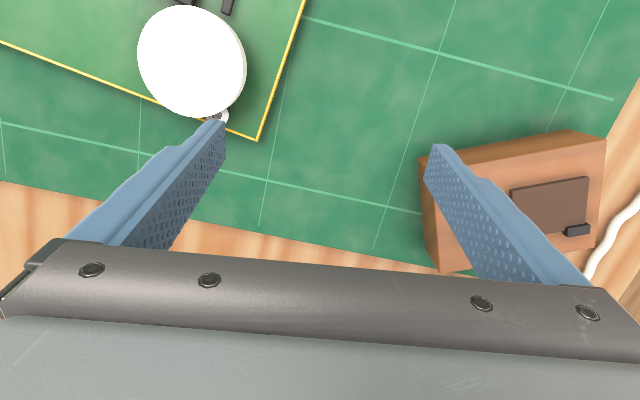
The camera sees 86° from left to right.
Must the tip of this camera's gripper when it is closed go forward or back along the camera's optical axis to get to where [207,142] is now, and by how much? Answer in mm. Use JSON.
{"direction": "back", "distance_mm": 38}

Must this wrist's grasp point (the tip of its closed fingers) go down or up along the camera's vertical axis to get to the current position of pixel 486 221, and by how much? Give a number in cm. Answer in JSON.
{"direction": "down", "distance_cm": 3.8}

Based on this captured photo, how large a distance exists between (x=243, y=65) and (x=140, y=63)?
9.8cm

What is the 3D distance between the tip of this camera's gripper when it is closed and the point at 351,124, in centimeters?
20.7

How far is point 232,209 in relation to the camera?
0.44 meters

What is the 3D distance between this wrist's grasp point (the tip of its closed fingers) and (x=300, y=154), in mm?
211

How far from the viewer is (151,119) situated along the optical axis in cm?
39.7

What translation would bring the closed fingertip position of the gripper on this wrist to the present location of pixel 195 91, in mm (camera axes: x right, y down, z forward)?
(-127, -78, 133)

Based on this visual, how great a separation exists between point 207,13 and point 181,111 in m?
0.10

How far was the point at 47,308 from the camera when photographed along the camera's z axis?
0.06 metres

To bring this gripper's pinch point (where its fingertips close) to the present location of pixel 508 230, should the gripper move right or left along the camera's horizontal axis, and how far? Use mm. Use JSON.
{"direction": "right", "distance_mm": 64}

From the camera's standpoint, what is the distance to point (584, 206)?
0.37 meters

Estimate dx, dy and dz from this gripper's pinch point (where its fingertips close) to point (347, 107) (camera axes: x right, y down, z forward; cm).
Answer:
(2.7, -7.7, 18.8)

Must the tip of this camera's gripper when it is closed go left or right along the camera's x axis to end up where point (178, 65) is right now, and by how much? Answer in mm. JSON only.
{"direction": "left", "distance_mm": 140}

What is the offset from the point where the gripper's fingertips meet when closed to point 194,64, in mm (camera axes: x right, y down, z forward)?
(-125, -101, 124)

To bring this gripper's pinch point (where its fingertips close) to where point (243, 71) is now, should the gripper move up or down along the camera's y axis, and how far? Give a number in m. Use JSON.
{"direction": "up", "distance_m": 0.096}

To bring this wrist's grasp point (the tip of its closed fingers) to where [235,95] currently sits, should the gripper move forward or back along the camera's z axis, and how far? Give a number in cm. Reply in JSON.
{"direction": "forward", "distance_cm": 13.5}

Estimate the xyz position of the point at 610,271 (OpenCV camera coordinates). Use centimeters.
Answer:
(41.5, 10.2, 49.2)

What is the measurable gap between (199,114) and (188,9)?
94 millimetres

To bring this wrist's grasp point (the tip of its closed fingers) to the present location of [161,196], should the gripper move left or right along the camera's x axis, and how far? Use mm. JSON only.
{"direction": "left", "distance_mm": 60}
